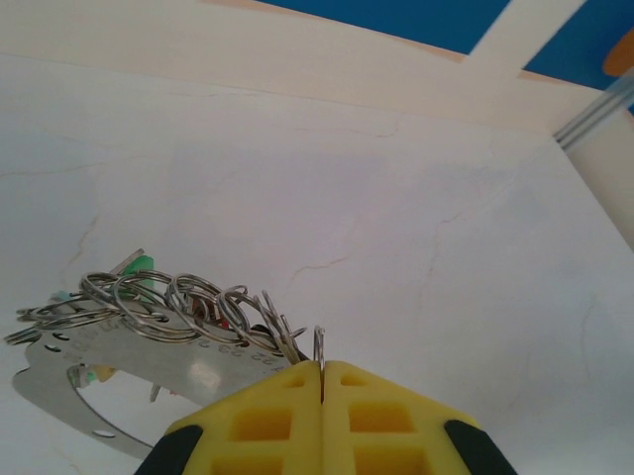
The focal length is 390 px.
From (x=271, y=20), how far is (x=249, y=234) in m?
0.269

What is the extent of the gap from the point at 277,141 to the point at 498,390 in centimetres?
41.3

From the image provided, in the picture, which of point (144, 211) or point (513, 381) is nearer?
point (144, 211)

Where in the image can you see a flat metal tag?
(149,361)

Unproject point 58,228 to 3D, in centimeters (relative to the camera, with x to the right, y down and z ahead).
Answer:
(-23.9, -0.8, 35.6)

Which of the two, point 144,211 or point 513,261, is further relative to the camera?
point 513,261

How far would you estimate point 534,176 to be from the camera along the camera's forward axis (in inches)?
29.29

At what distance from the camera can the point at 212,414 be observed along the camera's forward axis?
6.8cm

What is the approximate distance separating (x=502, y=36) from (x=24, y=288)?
684mm

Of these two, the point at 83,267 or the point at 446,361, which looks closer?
the point at 83,267

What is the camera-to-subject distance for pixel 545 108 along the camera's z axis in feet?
2.533

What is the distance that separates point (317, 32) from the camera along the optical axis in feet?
1.656

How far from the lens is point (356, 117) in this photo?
61.8cm

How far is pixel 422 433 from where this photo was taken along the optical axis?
61 mm

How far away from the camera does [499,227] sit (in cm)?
61.7

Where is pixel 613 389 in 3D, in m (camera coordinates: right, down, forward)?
(0.403, 0.208, 0.525)

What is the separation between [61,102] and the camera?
1.402 feet

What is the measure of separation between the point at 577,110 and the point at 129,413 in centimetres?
94.7
